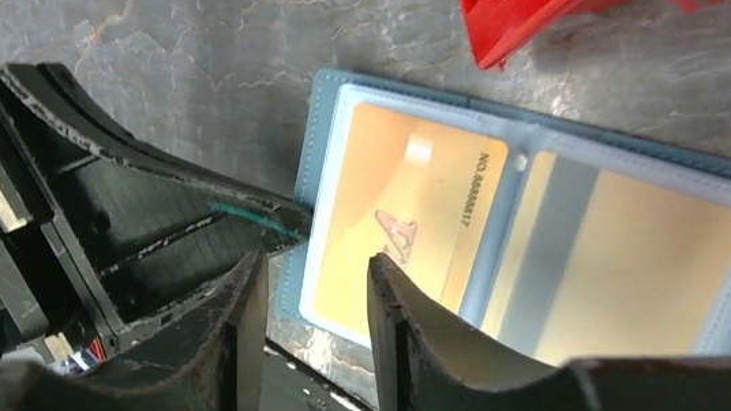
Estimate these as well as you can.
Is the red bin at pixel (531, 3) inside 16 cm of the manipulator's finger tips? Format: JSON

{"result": true}

